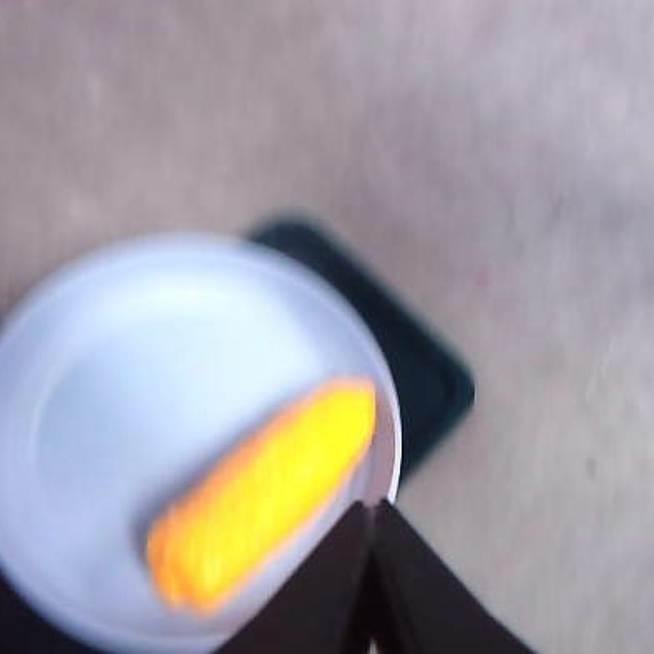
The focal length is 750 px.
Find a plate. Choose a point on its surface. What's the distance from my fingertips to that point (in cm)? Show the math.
Where the fingertips would meet: at (378, 520), depth ≈ 12.3 cm
Plate: at (163, 346), depth ≈ 41.2 cm
Forward = object depth - fingertip depth = 41.2 - 12.3 = 28.9 cm
Right of the fingertips ≈ -11.5 cm
Down from the fingertips ≈ -2.6 cm
Total distance = √(forward² + right² + down²) = √(28.9² + (-11.5)² + (-2.6)²) = 31.2 cm
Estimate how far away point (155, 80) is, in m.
0.504
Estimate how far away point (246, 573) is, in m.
0.354
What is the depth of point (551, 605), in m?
0.400
